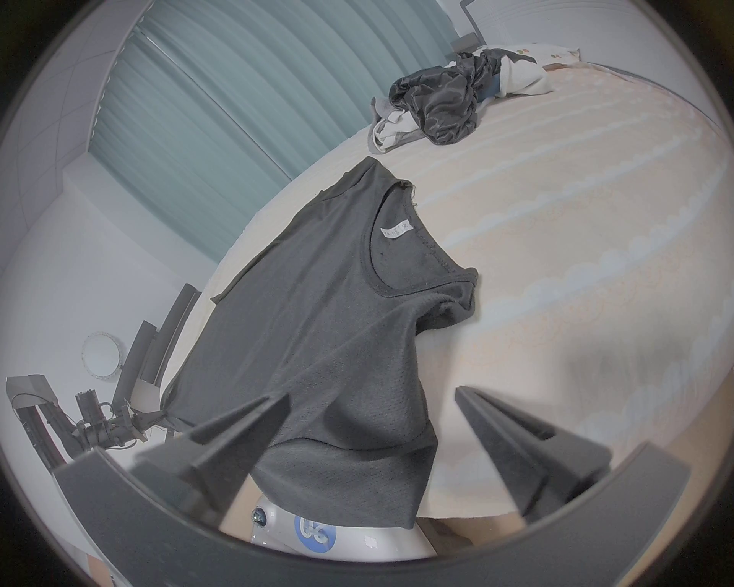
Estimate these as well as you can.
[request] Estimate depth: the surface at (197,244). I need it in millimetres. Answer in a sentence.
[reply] Along the camera's viewing axis, the surface at (197,244) is 1945 millimetres out.
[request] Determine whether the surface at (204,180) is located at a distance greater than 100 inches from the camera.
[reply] No
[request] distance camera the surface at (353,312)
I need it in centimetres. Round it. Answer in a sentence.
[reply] Looking through the camera, the surface at (353,312) is about 17 centimetres away.
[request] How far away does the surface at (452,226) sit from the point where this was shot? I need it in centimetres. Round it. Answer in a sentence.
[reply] Along the camera's viewing axis, the surface at (452,226) is 16 centimetres out.
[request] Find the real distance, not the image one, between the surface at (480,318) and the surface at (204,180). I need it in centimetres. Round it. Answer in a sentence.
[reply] distance from the surface at (480,318) to the surface at (204,180) is roughly 232 centimetres
